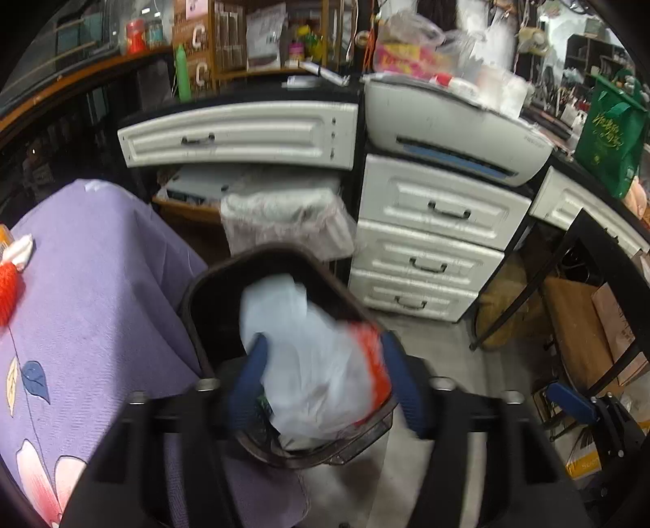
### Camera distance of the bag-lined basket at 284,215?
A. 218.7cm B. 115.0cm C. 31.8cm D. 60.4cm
D. 60.4cm

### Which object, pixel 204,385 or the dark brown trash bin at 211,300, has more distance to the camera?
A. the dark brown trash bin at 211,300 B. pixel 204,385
A. the dark brown trash bin at 211,300

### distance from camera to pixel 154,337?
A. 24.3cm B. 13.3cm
B. 13.3cm

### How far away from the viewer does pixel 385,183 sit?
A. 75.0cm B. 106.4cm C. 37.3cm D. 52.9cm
D. 52.9cm

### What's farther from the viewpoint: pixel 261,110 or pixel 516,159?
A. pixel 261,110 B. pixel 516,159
A. pixel 261,110

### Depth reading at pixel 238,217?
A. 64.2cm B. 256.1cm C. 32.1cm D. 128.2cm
A. 64.2cm

